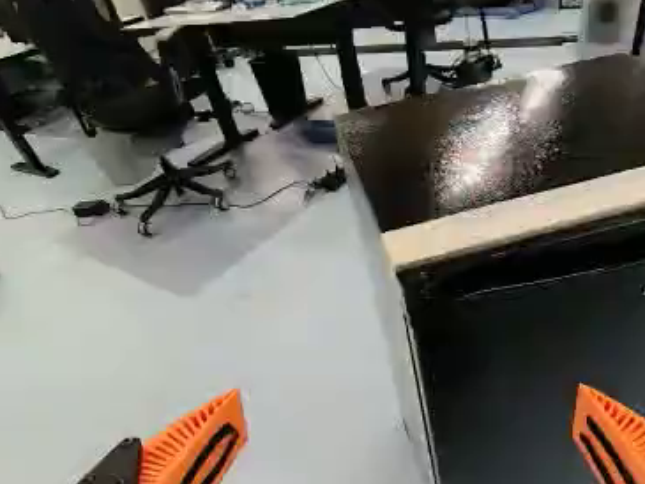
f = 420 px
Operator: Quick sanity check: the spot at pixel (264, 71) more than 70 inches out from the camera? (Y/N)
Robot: Y
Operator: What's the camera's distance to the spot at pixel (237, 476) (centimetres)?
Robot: Approx. 104.3 centimetres
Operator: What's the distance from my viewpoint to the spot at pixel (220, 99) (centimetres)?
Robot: Approx. 294.0 centimetres
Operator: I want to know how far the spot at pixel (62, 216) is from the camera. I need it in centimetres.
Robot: Approx. 279.5 centimetres
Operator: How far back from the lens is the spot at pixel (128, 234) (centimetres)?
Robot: Approx. 238.8 centimetres
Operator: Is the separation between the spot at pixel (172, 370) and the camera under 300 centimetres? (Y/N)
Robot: Y
